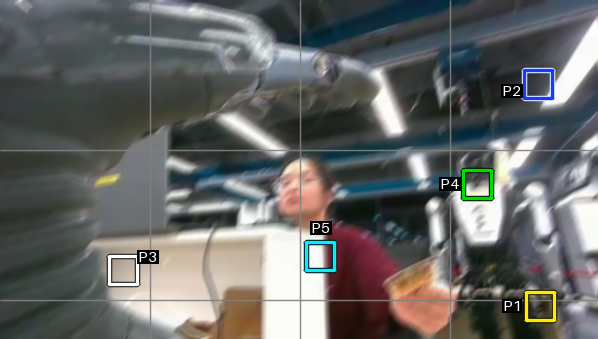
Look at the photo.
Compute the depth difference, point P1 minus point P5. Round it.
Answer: 1.3 meters
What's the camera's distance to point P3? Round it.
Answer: 0.9 meters
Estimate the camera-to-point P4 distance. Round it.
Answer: 2.0 meters
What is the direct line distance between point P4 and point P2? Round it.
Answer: 2.2 meters
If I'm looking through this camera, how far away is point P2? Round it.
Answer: 3.3 meters
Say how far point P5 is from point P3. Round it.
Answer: 0.6 meters
